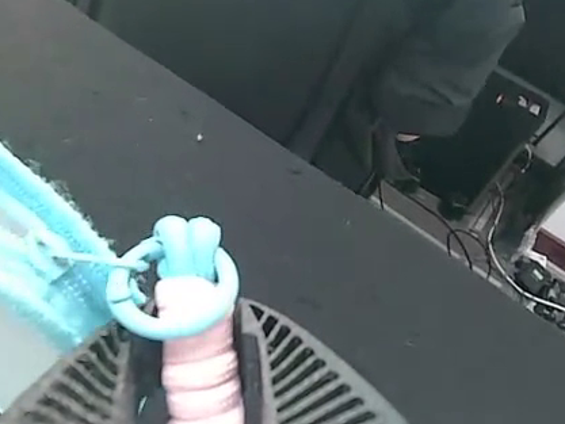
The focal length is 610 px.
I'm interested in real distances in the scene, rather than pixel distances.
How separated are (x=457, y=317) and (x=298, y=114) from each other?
0.408m

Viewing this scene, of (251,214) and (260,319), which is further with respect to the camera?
(251,214)

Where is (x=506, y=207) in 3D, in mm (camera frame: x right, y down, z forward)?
(526, -10, 1498)

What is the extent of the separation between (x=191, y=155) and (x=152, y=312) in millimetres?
326

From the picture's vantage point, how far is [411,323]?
39.8 centimetres

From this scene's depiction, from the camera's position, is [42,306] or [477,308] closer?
[42,306]

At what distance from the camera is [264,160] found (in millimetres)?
459

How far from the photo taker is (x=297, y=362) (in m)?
0.107

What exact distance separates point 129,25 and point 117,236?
0.464 meters

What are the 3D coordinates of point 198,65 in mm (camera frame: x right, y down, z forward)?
(-104, -181, 755)

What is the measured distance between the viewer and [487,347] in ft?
1.328

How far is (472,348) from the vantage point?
400 mm

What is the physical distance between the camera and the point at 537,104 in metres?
1.238

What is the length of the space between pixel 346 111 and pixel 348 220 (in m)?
0.370

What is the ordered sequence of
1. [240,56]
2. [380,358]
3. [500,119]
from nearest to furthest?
[380,358] < [240,56] < [500,119]

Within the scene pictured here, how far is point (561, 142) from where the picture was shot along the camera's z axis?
54.02 inches

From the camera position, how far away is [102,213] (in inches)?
14.95

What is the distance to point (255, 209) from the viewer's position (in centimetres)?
42.2

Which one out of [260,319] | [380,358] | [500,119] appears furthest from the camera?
[500,119]

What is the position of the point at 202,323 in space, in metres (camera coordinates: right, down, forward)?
(-0.015, 0.021, 0.115)

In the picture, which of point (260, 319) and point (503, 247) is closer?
point (260, 319)

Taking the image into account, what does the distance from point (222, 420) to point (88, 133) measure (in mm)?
343

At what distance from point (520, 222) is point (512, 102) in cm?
34.0
